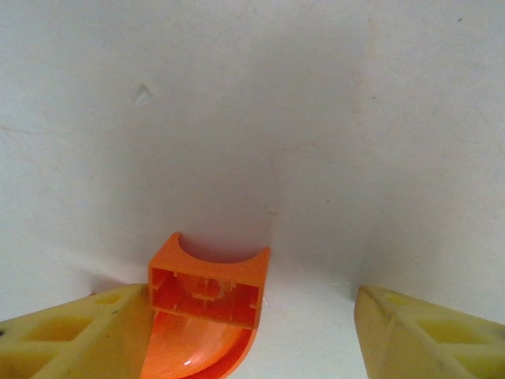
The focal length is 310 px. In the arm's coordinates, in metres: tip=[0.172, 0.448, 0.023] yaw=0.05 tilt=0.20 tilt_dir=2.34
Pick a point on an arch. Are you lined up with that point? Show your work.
Arch: at (207, 305)
Spot straight below the gripper: (255, 300)
Gap right in the image ~ -0.013 m
Gap up in the image ~ 0.003 m
Image right, in the arm's axes = (cos(yaw), sin(yaw)) = (cos(0.05), sin(0.05)) = (0.999, 0.050)
Image up, in the arm's axes = (-sin(yaw), cos(yaw)) = (-0.050, 0.999)
Move = gap right * image right + gap up * image up = -0.013 * (0.999, 0.050) + 0.003 * (-0.050, 0.999) = (-0.013, 0.002) m
Target = tip + move = (0.172, 0.448) + (-0.013, 0.002) = (0.159, 0.450) m
Length of the move = sqrt((-0.013)**2 + 0.002**2) = 0.013 m
Lined up (within 0.02 m)? 0.013 < 0.02, so yes
